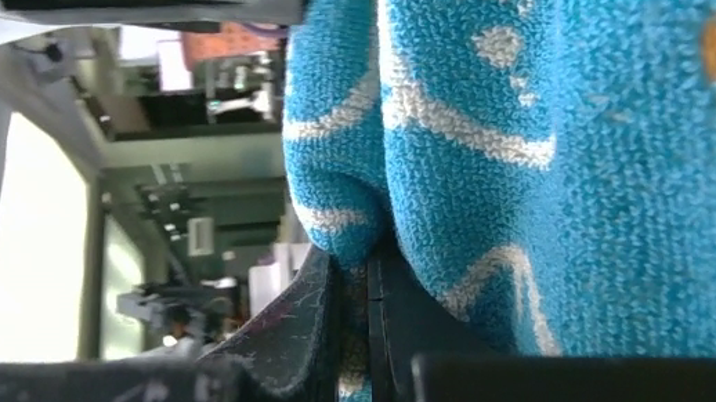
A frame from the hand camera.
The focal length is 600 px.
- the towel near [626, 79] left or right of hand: right
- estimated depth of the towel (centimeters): 8.3
